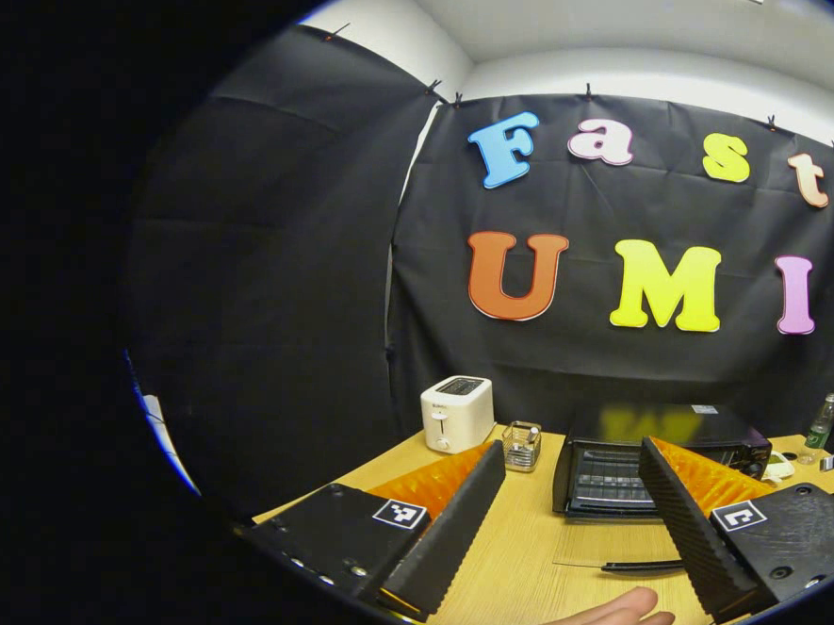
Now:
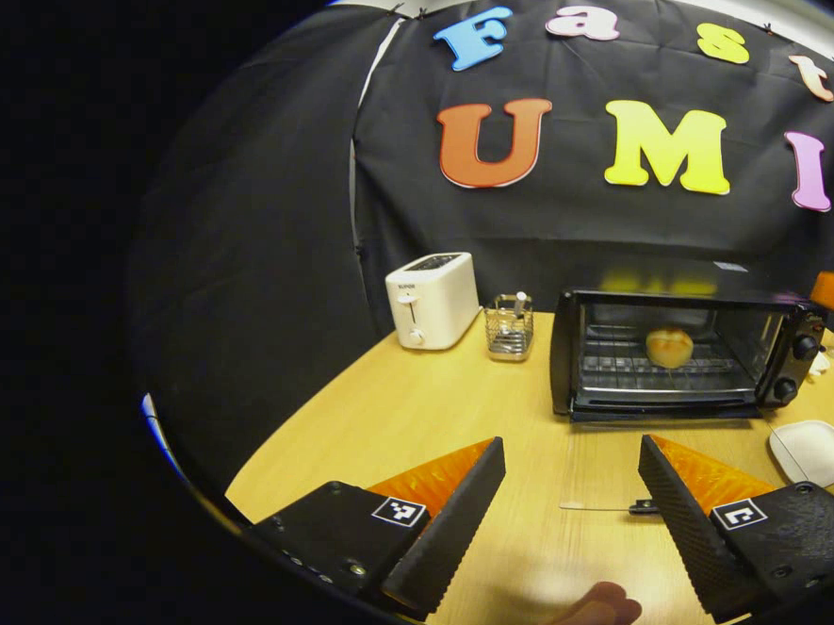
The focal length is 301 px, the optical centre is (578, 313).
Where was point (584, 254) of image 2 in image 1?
[588, 384]
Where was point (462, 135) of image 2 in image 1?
[489, 264]
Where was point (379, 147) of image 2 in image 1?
[415, 259]
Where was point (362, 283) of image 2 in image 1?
[388, 380]
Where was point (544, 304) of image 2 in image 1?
[551, 427]
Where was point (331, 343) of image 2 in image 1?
[352, 425]
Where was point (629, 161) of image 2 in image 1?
[631, 304]
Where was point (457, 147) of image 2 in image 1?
[484, 276]
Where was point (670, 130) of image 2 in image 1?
[670, 271]
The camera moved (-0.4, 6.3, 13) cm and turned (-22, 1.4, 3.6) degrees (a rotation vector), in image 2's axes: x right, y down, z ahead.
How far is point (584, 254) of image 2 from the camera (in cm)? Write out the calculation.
Same point in image 1: (588, 384)
Lens distortion: too large to triangulate
Estimated depth ≈ 72.4 cm
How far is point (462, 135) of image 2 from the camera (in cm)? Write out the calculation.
Same point in image 1: (489, 264)
Lens distortion: too large to triangulate
Estimated depth ≈ 59.2 cm
